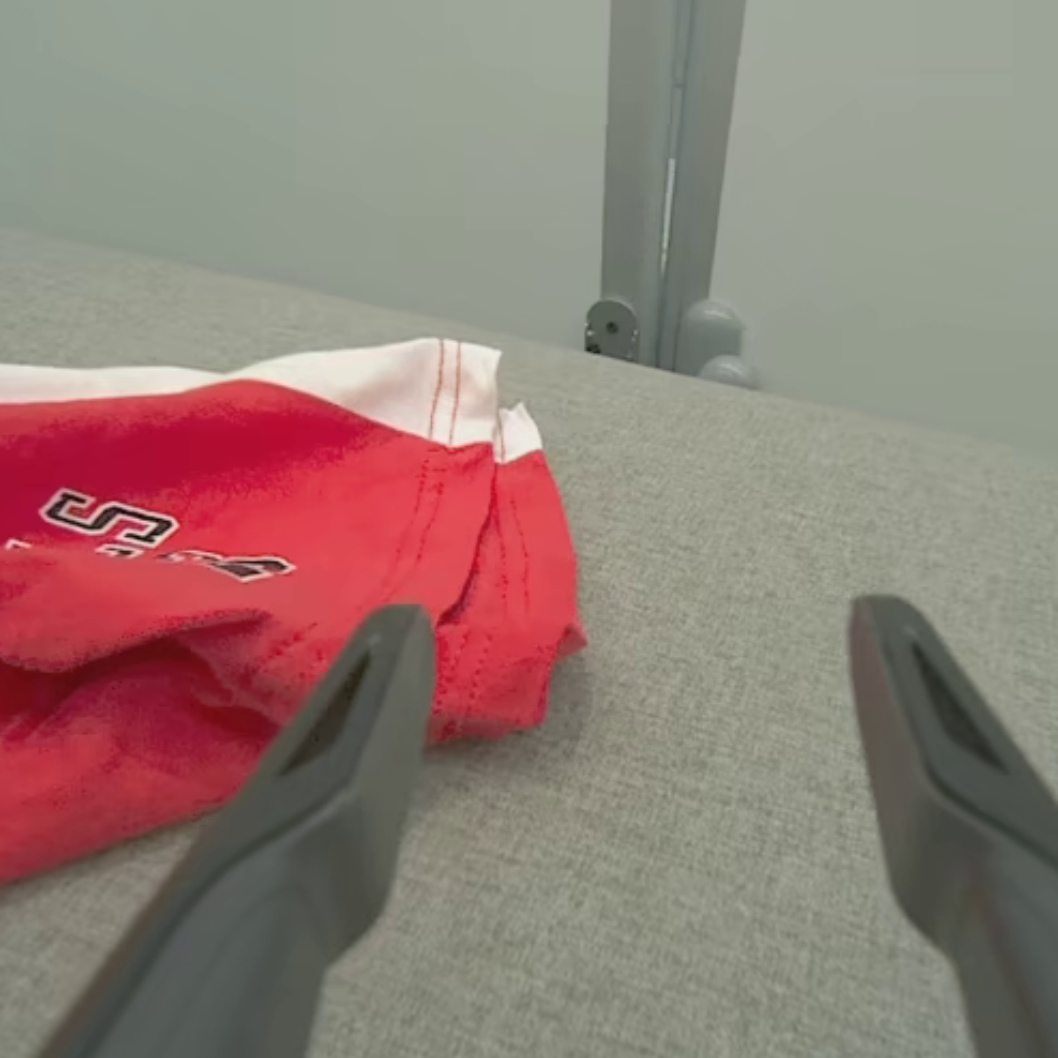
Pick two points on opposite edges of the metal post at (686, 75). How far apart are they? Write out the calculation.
Actual span ~ 7.2 cm
Endpoints: (609, 71), (735, 78)
Span in pixels = sqrt((735 - 609)**2 + (78 - 71)**2) = 126 px
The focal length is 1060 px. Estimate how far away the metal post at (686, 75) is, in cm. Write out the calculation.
Depth = focal length * actual span / span in pixels = 1060 * 7.2 / 126 = 60.6 cm
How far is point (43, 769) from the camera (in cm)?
18.2
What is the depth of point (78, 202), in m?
0.79
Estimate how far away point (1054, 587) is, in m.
0.27
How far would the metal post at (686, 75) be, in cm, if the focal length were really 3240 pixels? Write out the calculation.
Depth = focal length * actual span / span in pixels = 3240 * 7.2 / 126 = 185.1 cm
